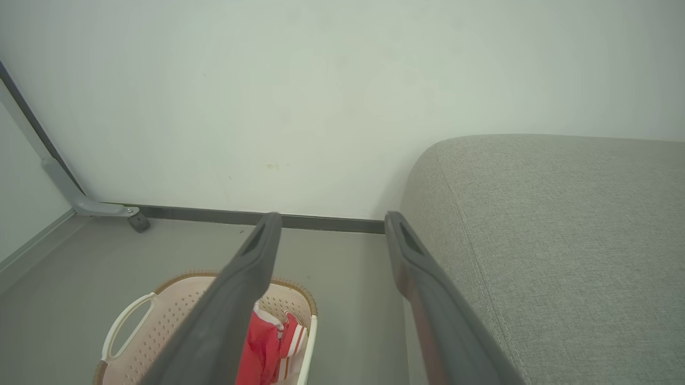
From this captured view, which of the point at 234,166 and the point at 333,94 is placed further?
the point at 234,166

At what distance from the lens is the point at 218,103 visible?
1.858 feet

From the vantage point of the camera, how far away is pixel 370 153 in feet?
1.935

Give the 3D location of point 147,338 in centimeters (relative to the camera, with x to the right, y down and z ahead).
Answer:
(-32.8, 21.0, 42.0)

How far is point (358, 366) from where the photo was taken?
48.3cm

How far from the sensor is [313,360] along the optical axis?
49.2 cm

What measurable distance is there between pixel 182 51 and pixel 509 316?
0.680 meters

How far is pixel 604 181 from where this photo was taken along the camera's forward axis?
0.950 ft

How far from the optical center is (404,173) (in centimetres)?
60.9

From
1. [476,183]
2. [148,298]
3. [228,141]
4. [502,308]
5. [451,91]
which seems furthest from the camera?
[228,141]

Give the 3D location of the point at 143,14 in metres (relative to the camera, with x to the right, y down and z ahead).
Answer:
(-0.384, -0.380, 0.471)

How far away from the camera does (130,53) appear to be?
51.9 centimetres

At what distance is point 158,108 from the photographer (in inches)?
23.29

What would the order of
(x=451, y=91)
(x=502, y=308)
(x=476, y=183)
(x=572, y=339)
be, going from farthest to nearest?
(x=451, y=91), (x=476, y=183), (x=502, y=308), (x=572, y=339)

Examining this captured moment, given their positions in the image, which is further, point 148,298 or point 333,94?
point 333,94

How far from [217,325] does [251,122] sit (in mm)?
595

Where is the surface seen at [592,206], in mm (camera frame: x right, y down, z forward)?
(257, -7, 262)

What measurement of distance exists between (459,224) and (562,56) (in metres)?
0.377

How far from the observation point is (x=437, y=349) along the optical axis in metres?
0.060

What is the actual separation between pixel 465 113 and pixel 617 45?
0.249 m

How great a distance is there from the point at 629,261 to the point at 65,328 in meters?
0.944

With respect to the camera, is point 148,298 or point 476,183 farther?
point 148,298

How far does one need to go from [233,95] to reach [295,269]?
16.60 inches
